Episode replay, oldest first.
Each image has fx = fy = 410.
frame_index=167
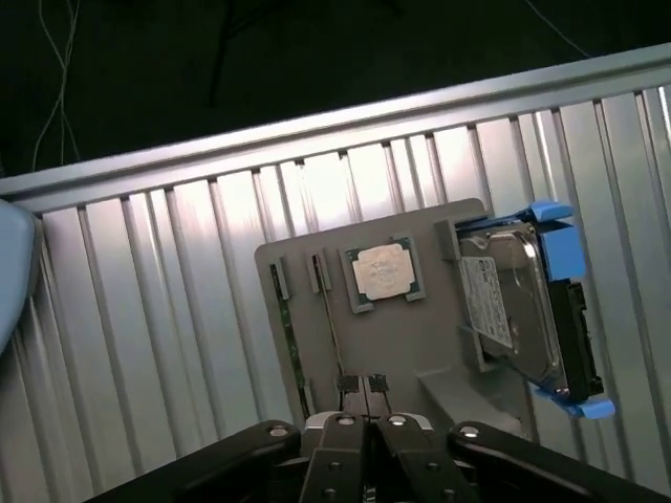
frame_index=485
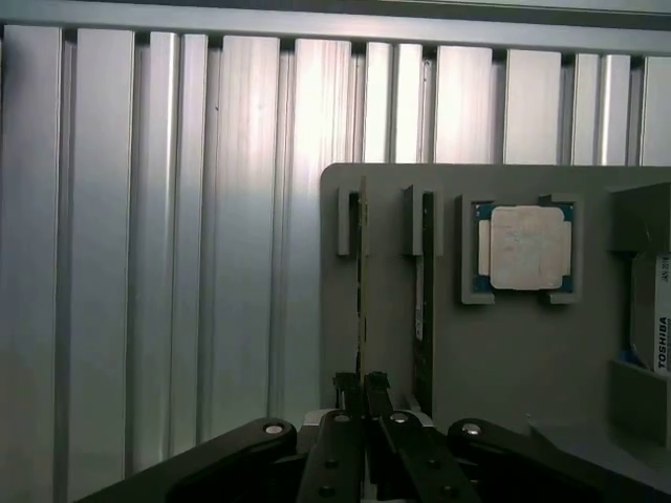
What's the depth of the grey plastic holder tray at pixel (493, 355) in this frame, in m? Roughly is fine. roughly 0.23 meters
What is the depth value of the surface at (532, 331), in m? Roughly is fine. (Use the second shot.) roughly 0.23 meters
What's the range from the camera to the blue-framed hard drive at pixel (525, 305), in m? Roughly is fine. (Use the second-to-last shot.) roughly 0.24 meters
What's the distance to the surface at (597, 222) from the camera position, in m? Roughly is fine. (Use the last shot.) roughly 0.23 meters
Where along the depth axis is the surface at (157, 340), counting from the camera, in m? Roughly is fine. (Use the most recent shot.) roughly 0.23 meters
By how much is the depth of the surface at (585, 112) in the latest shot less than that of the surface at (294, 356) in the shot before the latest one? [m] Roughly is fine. 0.13 meters
